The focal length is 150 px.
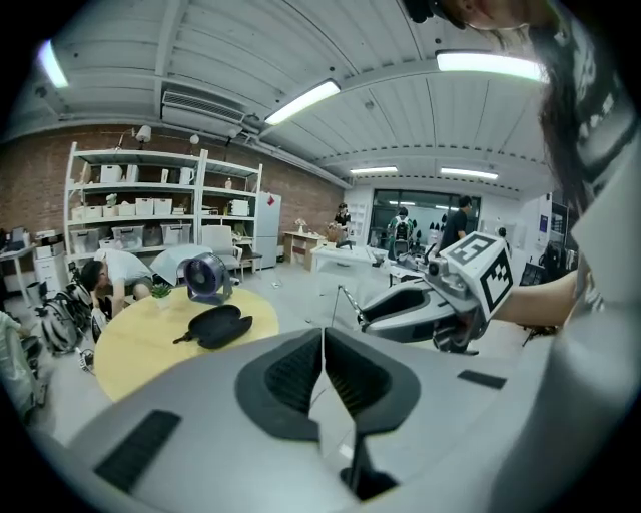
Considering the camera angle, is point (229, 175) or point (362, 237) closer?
point (229, 175)

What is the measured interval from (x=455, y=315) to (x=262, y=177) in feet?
12.094

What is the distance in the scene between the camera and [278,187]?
340.9 centimetres

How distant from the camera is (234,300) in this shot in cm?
52.8

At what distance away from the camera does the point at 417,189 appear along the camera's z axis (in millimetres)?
4093

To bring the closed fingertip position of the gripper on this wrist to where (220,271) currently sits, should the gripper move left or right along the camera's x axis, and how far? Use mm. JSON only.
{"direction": "left", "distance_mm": 358}

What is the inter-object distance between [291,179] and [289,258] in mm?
2021

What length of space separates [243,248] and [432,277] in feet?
9.414

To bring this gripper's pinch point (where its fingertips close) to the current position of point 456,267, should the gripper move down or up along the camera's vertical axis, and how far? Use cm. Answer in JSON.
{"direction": "up", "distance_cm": 3.8}

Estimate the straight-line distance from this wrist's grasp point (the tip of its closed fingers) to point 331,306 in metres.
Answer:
1.933

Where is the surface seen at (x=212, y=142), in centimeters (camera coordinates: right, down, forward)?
(-199.3, -204.1, 202.1)

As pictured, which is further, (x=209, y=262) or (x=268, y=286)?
(x=268, y=286)

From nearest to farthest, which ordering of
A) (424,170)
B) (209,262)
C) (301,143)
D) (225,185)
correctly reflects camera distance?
(209,262) < (225,185) < (301,143) < (424,170)

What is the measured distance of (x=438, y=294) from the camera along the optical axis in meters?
0.156

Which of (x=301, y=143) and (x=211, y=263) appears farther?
(x=301, y=143)

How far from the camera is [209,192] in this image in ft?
6.711

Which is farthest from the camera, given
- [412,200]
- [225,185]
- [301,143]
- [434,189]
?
[412,200]

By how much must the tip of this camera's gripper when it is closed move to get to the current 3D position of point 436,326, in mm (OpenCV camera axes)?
(111, 22, 17)

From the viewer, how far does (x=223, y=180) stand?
7.914 ft

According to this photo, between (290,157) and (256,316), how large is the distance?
3.508 meters

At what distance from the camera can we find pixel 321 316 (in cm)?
170.6

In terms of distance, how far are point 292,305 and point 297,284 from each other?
0.649 m

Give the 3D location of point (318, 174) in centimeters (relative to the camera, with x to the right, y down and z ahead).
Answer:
(-8.9, -234.7, 415.2)

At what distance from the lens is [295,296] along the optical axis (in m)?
2.082

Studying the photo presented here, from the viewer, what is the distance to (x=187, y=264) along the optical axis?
1.395ft

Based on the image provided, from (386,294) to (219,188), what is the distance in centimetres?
257.2

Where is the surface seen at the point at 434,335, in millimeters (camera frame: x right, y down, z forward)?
(119, 86, 127)
